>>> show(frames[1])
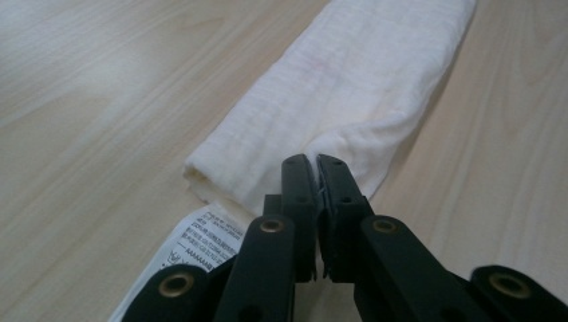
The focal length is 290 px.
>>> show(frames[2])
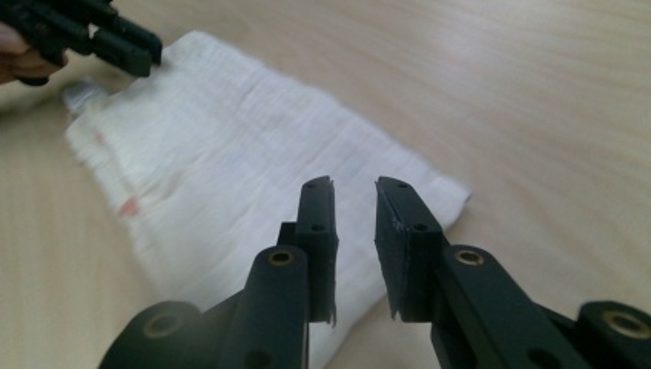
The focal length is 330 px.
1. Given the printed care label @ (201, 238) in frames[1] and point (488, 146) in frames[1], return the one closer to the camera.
The printed care label @ (201, 238) in frames[1].
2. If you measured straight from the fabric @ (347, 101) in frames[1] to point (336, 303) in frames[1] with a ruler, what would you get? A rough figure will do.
82mm.
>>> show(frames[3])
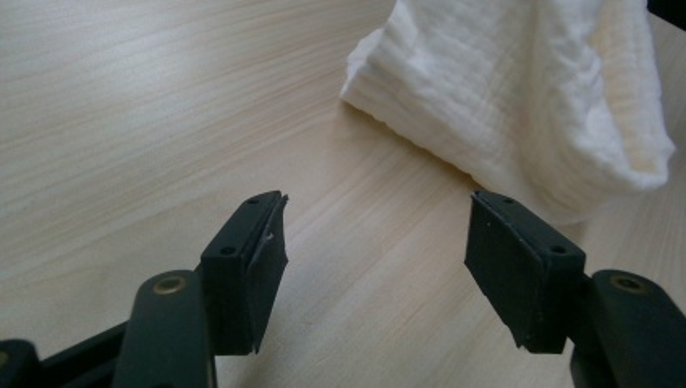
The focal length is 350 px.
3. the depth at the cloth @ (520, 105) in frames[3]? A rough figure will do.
169mm.
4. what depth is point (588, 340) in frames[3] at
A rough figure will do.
64mm.
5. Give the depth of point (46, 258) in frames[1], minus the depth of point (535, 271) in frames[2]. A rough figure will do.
-30mm.
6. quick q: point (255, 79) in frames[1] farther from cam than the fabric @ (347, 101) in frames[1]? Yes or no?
Yes.
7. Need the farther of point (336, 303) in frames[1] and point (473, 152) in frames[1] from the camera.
Point (473, 152) in frames[1].
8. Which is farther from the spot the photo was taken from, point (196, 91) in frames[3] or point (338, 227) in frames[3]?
Point (196, 91) in frames[3].
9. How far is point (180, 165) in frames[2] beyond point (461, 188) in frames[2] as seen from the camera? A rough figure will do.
61mm.
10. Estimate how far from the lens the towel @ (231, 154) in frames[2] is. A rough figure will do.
219mm.
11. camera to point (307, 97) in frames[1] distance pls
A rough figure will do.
132mm.
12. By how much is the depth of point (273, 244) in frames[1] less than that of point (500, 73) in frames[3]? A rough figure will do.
103mm.
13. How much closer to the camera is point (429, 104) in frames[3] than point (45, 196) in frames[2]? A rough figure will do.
74mm.
